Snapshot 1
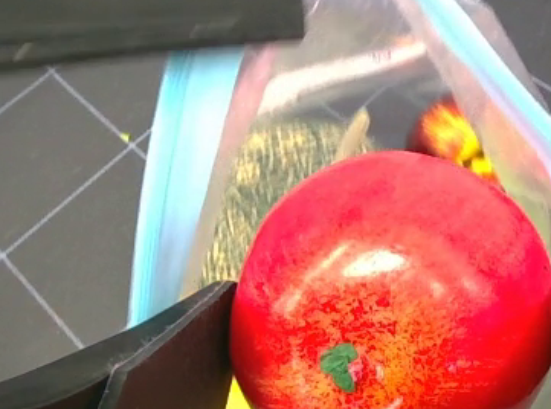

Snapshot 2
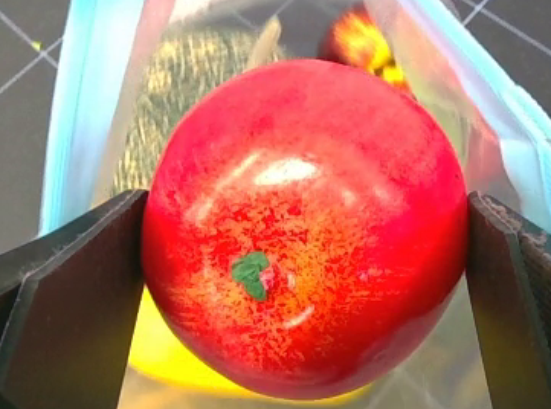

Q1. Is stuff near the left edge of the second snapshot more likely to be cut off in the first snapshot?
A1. no

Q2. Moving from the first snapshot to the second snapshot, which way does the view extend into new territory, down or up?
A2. down

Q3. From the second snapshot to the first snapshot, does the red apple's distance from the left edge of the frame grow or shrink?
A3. grow

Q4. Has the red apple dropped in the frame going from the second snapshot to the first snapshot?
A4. yes

